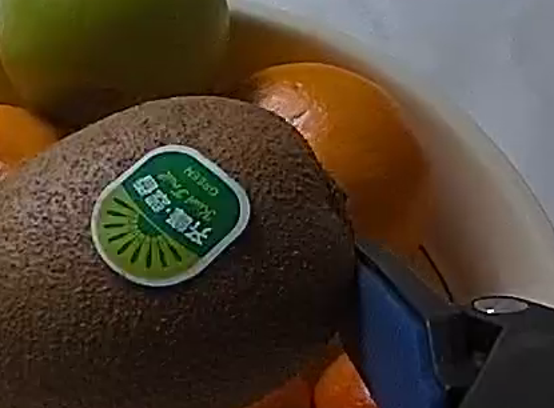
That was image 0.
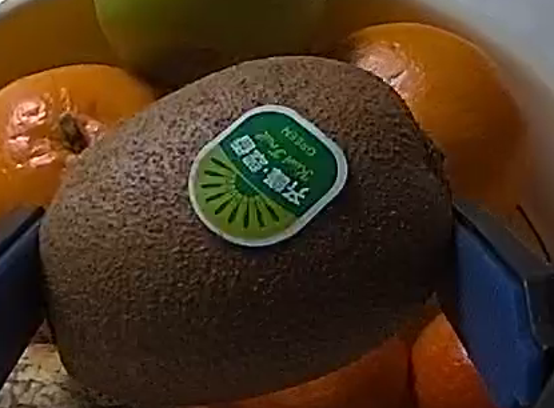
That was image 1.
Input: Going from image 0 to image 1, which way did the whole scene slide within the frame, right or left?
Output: right
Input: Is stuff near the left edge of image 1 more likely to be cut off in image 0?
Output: yes
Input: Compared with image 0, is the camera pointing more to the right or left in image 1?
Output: left
